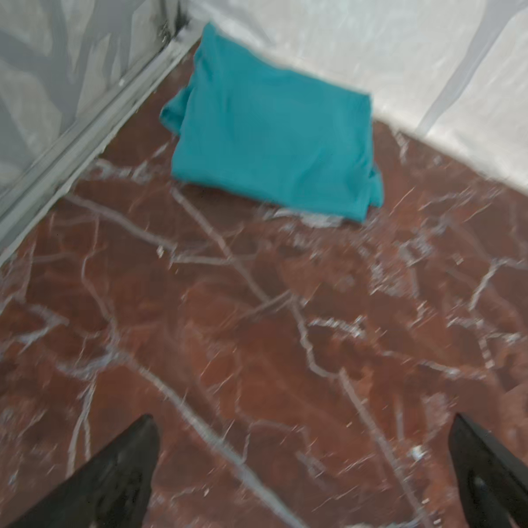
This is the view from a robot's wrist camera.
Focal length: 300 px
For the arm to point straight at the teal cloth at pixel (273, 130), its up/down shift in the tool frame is 6.3 centimeters up.
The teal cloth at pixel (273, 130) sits 29.4 centimeters from the gripper's fingertips.
